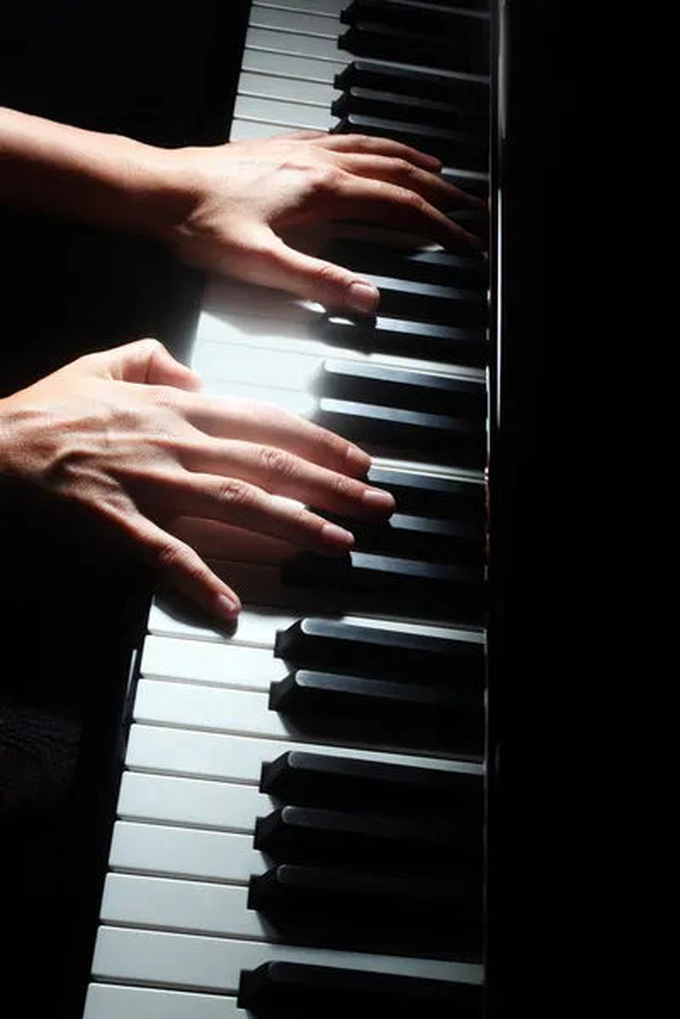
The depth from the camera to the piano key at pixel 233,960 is sixty-two centimetres.
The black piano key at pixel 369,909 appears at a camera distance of sixty-three centimetres.
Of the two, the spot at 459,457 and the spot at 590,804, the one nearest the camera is the spot at 590,804.
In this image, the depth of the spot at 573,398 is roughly sixty-nine centimetres.
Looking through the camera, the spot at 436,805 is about sixty-five centimetres away.
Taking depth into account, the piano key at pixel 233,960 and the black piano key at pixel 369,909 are six centimetres apart.
